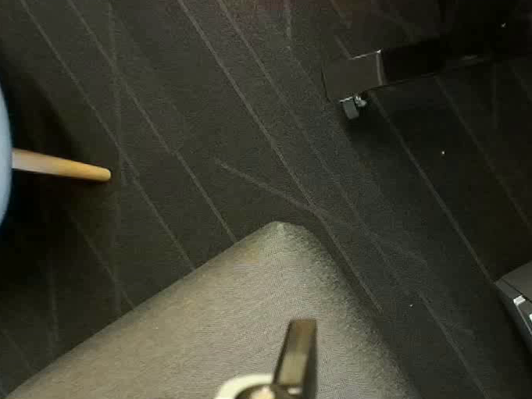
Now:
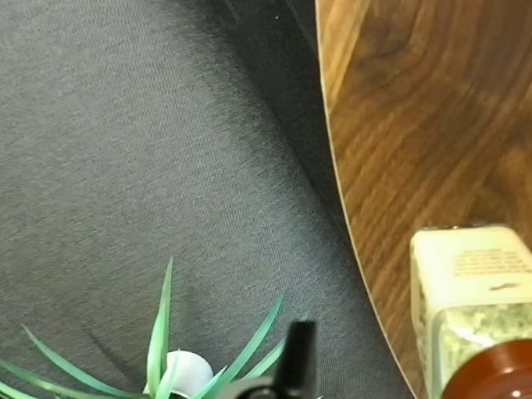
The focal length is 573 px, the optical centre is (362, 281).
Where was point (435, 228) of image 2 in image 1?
out of view
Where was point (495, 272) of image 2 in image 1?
out of view
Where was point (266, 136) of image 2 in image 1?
out of view
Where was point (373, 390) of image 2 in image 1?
out of view
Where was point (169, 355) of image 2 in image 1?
out of view
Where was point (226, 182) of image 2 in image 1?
out of view
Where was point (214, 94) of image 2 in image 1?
[385, 398]
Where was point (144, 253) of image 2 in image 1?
out of view
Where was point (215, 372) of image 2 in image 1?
out of view
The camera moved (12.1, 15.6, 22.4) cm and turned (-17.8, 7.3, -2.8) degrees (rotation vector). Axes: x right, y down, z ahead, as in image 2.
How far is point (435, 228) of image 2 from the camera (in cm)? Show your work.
Match in image 1: out of view, so can't triangulate
Depth by eye ≈ 22.8 cm
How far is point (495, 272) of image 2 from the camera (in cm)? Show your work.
Match in image 1: out of view, so can't triangulate
Depth by eye ≈ 18.4 cm
